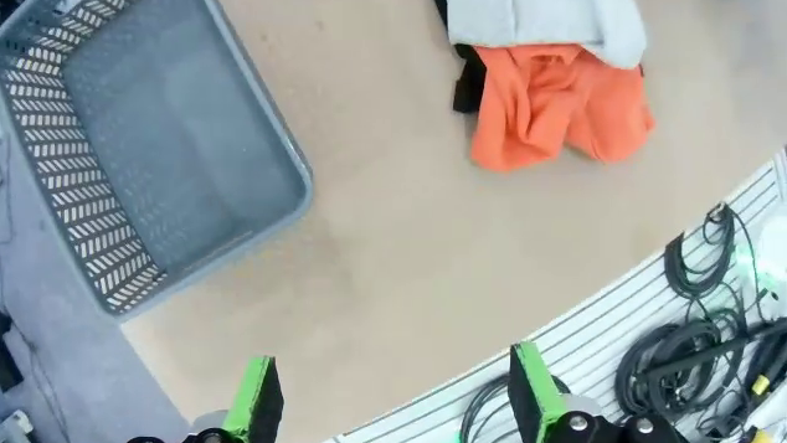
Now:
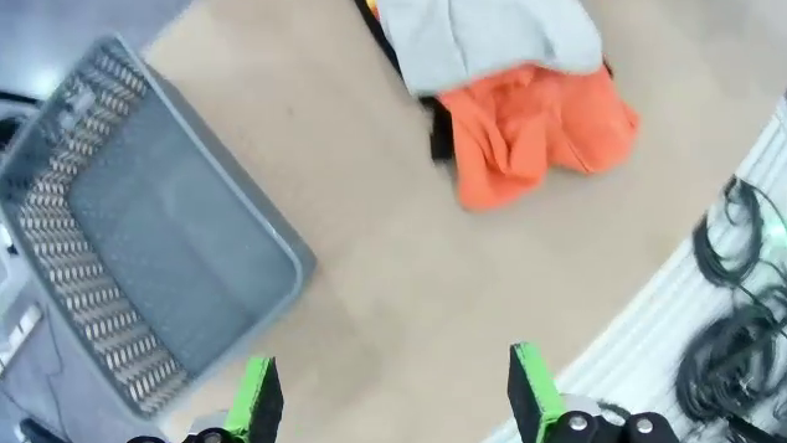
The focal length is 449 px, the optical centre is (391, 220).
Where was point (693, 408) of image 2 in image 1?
[627, 400]
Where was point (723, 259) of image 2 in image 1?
[689, 271]
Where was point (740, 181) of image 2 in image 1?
[724, 206]
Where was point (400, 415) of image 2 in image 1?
[362, 348]
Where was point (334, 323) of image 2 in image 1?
[318, 246]
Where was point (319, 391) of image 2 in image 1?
[288, 311]
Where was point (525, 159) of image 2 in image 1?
[545, 132]
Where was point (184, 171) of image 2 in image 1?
[195, 62]
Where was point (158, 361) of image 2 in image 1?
[130, 253]
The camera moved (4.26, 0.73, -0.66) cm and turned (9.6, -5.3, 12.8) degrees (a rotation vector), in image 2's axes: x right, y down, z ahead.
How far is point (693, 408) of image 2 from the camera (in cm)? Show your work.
In image 1: (627, 400)
Lens distortion: too large to triangulate
Estimated depth ≈ 57.1 cm
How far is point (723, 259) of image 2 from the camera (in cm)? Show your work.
In image 1: (689, 271)
Lens distortion: too large to triangulate
Estimated depth ≈ 59.6 cm
